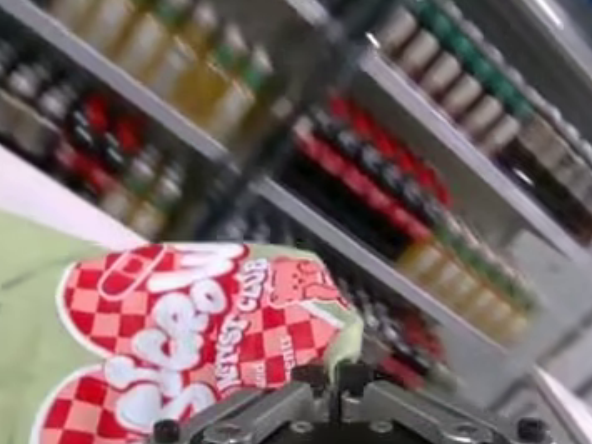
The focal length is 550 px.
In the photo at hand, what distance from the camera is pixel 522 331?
1530mm

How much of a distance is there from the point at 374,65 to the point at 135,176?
0.57 metres

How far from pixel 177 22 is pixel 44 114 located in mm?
331

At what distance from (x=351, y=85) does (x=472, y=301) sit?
66.4cm

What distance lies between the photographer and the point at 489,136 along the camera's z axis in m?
1.33

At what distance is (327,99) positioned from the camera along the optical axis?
1.10 metres

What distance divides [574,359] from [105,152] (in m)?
2.20

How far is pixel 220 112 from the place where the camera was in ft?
3.90

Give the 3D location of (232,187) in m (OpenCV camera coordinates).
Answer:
(-0.131, -0.070, 1.144)

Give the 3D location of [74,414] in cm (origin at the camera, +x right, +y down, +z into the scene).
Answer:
(-11.2, 9.7, 27.4)

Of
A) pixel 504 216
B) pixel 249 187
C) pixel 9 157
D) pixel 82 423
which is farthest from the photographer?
pixel 504 216

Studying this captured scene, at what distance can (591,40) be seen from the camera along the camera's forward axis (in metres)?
1.35

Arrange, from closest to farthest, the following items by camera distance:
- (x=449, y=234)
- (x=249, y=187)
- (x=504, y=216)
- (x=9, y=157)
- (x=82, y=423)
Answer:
(x=82, y=423), (x=9, y=157), (x=249, y=187), (x=449, y=234), (x=504, y=216)

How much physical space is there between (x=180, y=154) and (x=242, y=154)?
313 millimetres

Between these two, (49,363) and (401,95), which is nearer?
(49,363)

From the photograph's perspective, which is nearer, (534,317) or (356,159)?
(356,159)

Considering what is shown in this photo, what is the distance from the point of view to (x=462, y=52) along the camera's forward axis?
49.45 inches

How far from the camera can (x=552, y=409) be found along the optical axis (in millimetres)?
1285

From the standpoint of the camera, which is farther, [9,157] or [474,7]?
[474,7]

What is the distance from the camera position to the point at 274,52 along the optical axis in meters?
1.33

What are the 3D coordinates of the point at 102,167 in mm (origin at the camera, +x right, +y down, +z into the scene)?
(-414, -115, 1181)

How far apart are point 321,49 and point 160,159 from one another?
477 millimetres

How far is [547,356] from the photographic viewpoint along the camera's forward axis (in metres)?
1.44
